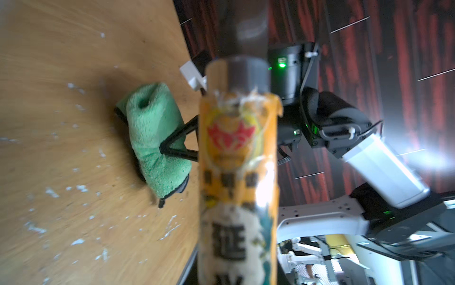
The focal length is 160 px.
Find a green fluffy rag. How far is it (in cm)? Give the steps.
Pixel: (155, 133)
Edges: (140, 87), (179, 193)
Apparent size = √((179 - 140)² + (193 - 87)²) = 113 px
Actual size ≈ 15.6 cm
Depth = focal length × actual size / apparent size = 160 × 15.6 / 113 = 22.1 cm
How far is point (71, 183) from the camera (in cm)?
16.7
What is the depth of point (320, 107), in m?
0.216
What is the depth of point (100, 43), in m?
0.241
